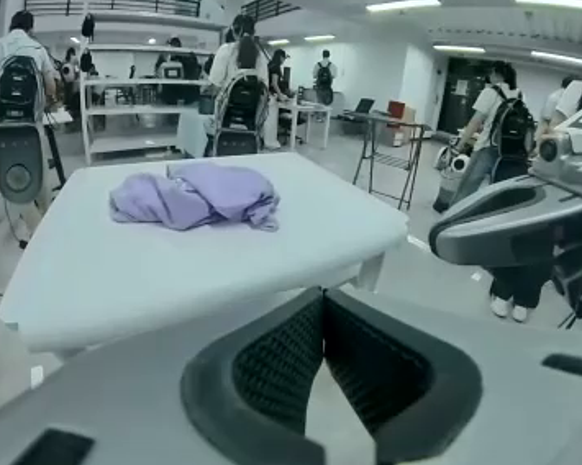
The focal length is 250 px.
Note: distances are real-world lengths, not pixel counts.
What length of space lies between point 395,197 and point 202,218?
256.3cm

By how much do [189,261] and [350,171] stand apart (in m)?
3.157

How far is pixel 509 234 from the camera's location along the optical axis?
12.2 cm

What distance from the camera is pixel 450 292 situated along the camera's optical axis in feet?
4.775

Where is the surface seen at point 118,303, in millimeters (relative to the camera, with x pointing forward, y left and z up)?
(319, 234, -107)

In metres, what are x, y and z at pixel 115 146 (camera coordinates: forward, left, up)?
(2.830, 2.349, 1.001)

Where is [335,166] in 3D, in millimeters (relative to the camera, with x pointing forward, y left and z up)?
(3371, -622, 926)

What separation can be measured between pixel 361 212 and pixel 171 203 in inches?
16.64

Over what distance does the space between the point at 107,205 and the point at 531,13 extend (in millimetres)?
5375

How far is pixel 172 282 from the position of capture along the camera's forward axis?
14.51 inches

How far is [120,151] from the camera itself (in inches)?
121.99

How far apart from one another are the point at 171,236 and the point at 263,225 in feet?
0.574

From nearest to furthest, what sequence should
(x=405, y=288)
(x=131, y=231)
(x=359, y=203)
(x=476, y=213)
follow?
(x=476, y=213), (x=131, y=231), (x=359, y=203), (x=405, y=288)

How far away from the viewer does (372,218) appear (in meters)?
0.569

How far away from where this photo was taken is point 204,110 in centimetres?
256.7

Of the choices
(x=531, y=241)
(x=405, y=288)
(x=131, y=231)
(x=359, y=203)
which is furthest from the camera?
(x=405, y=288)

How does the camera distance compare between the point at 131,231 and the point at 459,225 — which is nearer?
the point at 459,225

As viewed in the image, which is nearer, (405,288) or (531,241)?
(531,241)

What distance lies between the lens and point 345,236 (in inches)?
19.93

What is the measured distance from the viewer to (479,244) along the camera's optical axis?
0.447 ft

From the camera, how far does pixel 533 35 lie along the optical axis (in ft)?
7.992

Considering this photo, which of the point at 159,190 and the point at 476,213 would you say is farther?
the point at 159,190

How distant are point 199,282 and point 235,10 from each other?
4.398m
